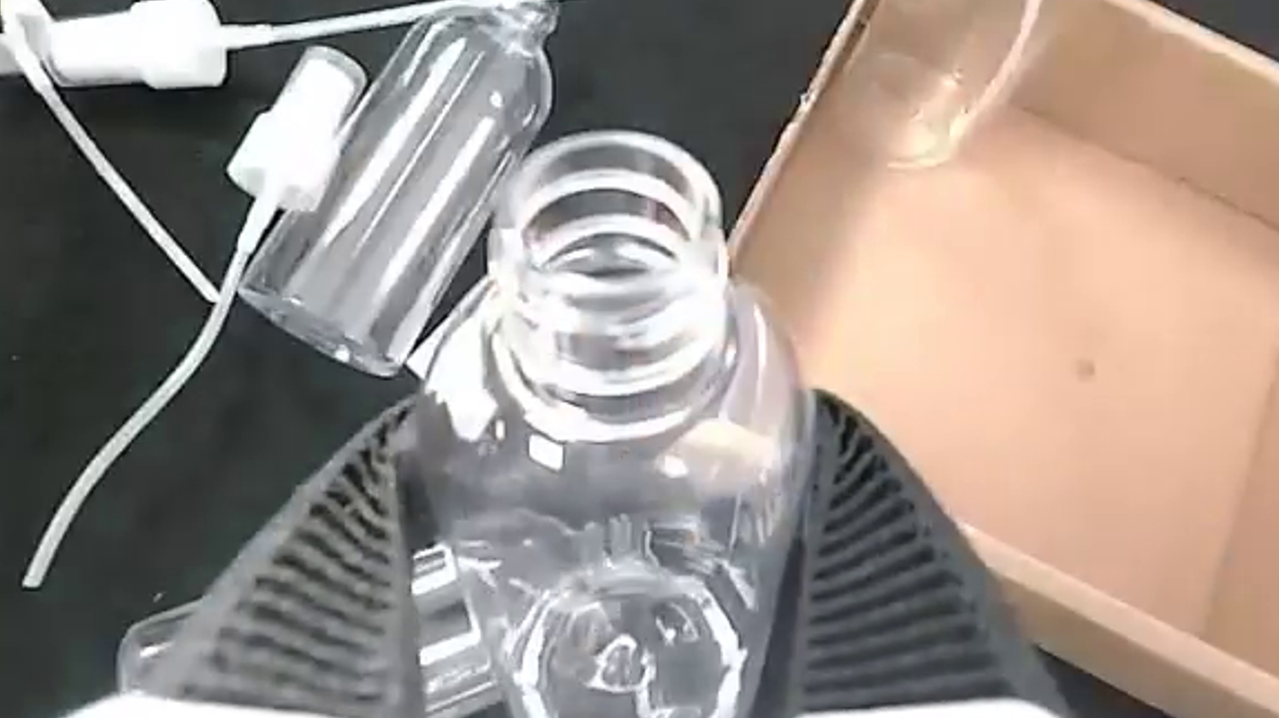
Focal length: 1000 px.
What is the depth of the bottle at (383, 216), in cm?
26.7
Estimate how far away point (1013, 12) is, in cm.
23.3
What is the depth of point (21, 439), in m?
0.25
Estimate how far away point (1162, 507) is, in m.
0.26
